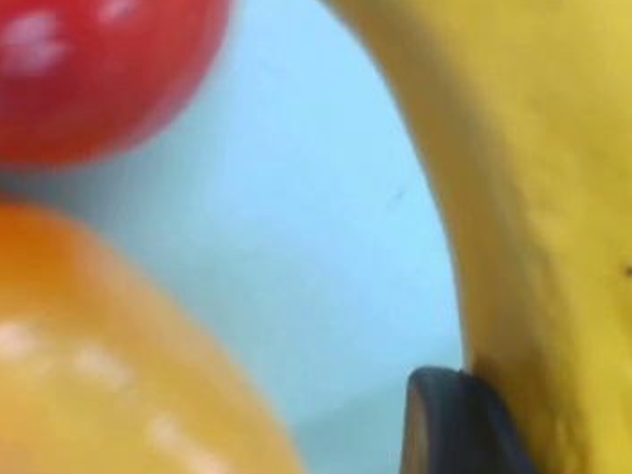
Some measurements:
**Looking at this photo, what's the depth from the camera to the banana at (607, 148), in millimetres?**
82 millimetres

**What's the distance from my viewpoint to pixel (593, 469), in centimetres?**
9 centimetres

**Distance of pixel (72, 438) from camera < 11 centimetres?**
no

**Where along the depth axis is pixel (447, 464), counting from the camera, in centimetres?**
9 centimetres

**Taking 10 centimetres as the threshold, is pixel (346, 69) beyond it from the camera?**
yes

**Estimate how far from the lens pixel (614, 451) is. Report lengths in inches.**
3 inches

